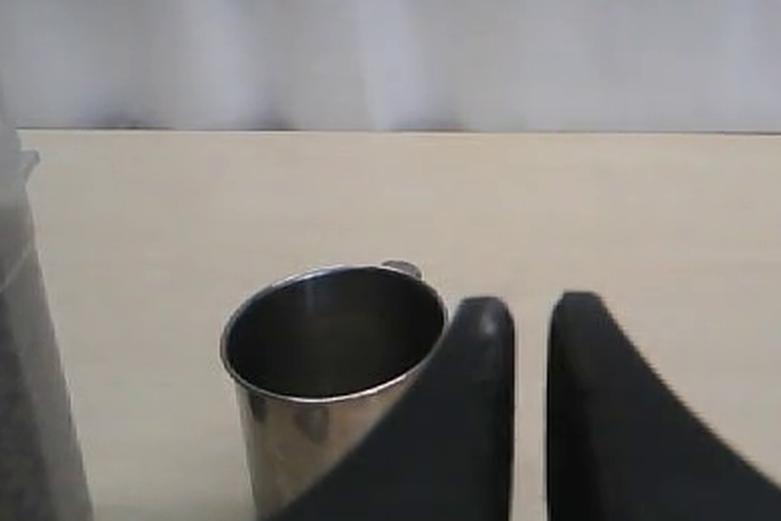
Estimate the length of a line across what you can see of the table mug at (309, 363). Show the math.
Actual span: about 8.6 cm
Edge pixels: (244, 429), (409, 265)
Span in pixels = sqrt((409 - 244)^2 + (429 - 265)^2) = 233 px
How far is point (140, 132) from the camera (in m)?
0.773
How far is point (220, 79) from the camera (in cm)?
76.3
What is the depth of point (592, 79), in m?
0.751
